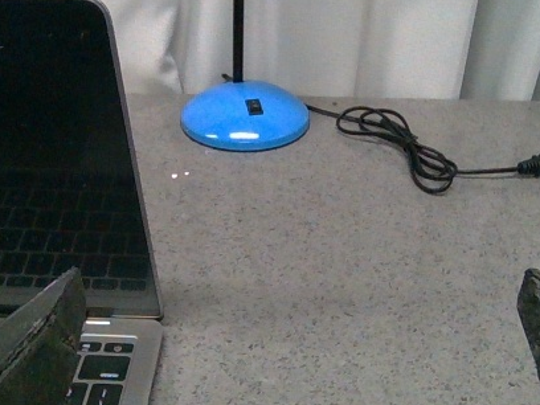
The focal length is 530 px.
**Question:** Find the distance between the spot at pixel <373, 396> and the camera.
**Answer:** 30.8 centimetres.

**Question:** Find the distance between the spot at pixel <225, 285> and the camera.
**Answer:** 37.8 centimetres.

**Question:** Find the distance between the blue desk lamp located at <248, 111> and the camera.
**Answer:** 55.1 centimetres.

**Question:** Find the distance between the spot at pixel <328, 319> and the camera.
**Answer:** 35.5 centimetres.

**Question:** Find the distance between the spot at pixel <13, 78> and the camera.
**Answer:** 21.8 centimetres.

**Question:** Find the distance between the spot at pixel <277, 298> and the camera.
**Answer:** 36.9 centimetres.

